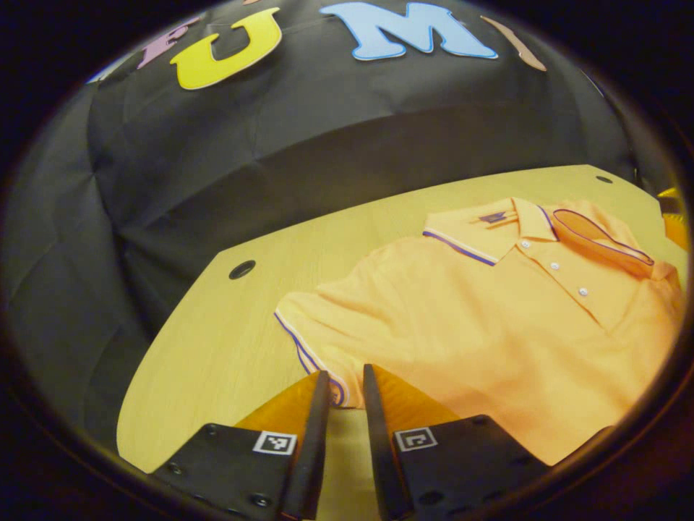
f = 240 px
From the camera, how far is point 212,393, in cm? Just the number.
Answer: 16.3
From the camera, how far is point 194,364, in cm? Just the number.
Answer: 20.5
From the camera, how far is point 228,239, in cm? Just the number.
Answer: 56.5
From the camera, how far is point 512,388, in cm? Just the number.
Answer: 10.2
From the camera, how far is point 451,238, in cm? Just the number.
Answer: 27.6
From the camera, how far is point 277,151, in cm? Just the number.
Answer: 44.3
